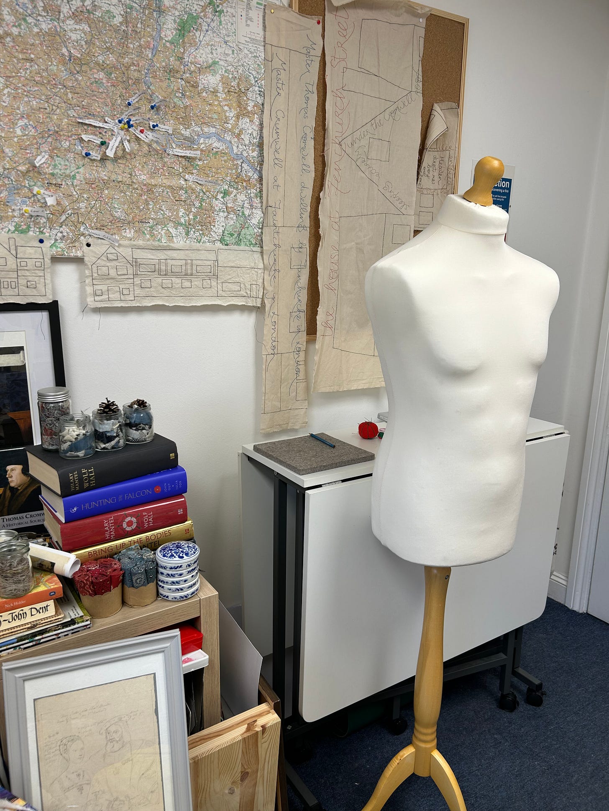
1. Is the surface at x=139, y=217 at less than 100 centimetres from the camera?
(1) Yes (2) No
2
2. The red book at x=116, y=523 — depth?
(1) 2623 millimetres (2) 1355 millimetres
2
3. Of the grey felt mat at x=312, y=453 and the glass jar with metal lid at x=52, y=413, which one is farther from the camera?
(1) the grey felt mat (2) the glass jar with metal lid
1
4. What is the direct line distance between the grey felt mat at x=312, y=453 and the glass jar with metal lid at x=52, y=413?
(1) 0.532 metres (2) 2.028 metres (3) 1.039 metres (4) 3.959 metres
1
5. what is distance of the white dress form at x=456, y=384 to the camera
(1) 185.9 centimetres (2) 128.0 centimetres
2
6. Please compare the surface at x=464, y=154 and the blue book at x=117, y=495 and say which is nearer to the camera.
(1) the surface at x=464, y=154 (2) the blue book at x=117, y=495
2
